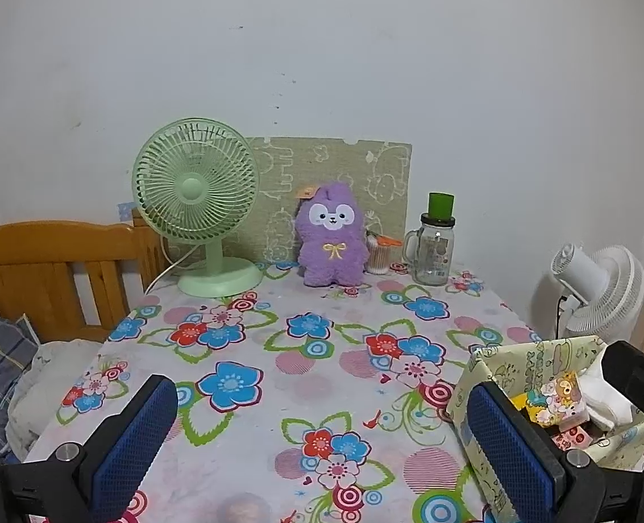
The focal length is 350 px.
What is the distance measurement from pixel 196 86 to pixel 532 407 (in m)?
0.80

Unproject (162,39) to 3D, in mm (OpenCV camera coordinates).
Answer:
(-354, -502, 610)

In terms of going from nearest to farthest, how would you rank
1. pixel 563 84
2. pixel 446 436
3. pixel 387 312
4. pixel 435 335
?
pixel 446 436, pixel 435 335, pixel 387 312, pixel 563 84

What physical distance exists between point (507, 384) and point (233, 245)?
2.103 feet

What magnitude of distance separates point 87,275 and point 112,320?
0.445 ft

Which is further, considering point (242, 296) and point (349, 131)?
point (349, 131)

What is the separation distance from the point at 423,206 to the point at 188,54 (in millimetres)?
640

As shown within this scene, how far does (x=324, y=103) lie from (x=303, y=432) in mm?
633

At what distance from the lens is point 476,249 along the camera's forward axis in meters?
0.84

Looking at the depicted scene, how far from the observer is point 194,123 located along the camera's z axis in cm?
49.2

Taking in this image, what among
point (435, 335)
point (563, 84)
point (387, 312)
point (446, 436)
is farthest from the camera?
point (563, 84)

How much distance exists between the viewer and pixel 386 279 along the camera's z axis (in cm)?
72.4

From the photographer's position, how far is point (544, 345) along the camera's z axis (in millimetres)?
317

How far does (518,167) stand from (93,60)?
3.533 feet

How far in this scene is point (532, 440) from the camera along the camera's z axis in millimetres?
70

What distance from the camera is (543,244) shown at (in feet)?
2.77

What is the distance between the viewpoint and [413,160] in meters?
0.75

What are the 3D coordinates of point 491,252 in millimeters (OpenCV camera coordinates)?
(442, -27, 841)

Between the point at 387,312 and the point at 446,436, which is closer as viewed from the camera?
the point at 446,436

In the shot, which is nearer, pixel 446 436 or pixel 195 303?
pixel 446 436

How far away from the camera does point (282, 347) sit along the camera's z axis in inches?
19.08

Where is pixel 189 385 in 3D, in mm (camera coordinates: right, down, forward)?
(-164, 151, 393)

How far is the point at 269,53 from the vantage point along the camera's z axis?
0.65 meters
